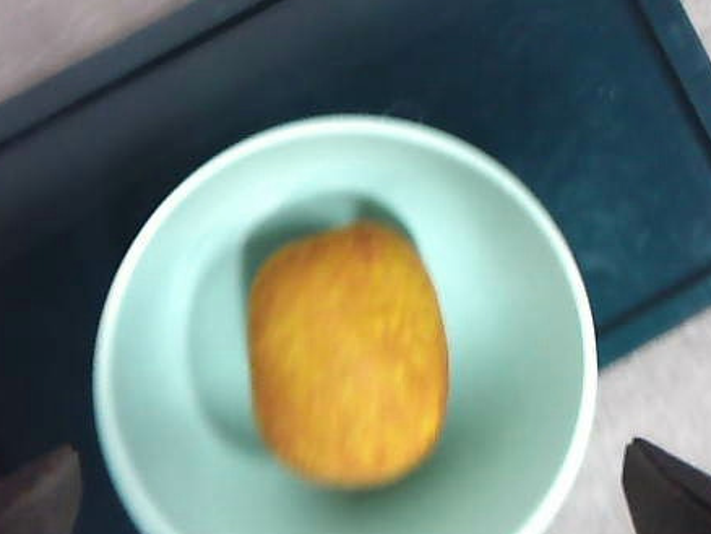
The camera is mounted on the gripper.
<question>Which is closer to the camera if you compare the mint-teal bowl near <538, 432> and the dark tray near <586, 90>?</question>
<answer>Going with the mint-teal bowl.</answer>
<question>Is the spot at <456, 65> less than 20 in from the camera? (Y/N)</question>
<answer>Y</answer>
<question>distance from camera to the spot at <411, 473>?</question>
<answer>Depth: 8.4 in.</answer>
<question>In this picture, how far from the camera is the spot at <398, 86>?</question>
<answer>Approximately 9.2 in.</answer>
<question>Tell me the distance from the viewpoint to the spot at <702, 338>.</question>
<answer>I'd estimate 9.5 in.</answer>
<question>How far from the camera would you say the spot at <671, 245> is?</question>
<answer>That's 9.4 in.</answer>
<question>Checking: how far is the spot at <348, 198> from my camera right now?</question>
<answer>8.4 in.</answer>
<question>Find the depth of the spot at <463, 278>.</question>
<answer>The depth is 8.4 in.</answer>
